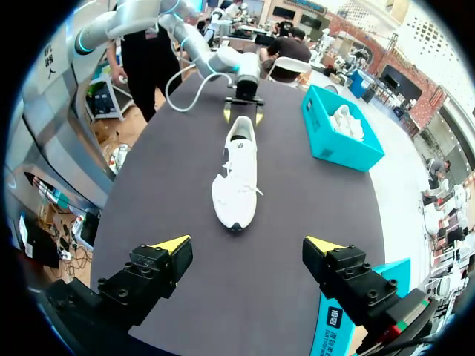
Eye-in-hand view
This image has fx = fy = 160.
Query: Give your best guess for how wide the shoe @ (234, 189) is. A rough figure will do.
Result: 97 mm.
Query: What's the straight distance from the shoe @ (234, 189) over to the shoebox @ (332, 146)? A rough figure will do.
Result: 369 mm.
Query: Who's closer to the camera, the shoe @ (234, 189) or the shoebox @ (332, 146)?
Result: The shoe.
